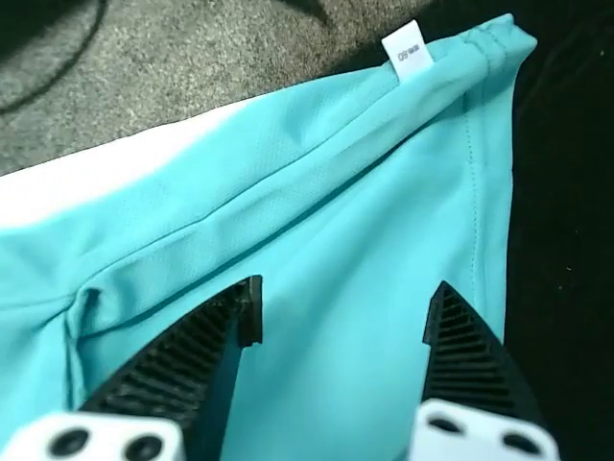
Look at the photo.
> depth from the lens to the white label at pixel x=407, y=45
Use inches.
6.1in.
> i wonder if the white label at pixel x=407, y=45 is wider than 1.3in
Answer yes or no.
No.
